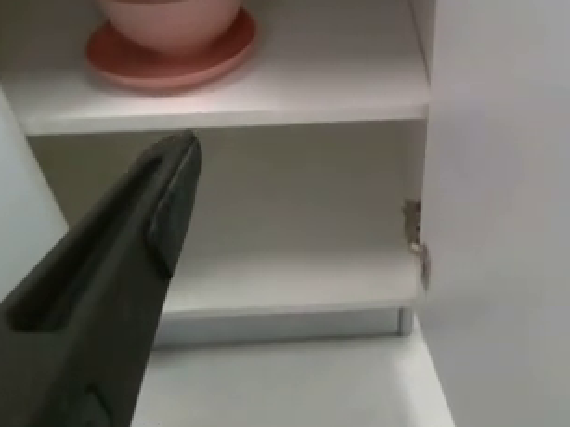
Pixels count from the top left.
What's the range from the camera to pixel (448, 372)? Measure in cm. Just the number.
60.9
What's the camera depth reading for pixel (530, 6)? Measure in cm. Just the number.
28.6
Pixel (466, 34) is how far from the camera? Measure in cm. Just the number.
38.9
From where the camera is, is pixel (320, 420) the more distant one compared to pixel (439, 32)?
Yes
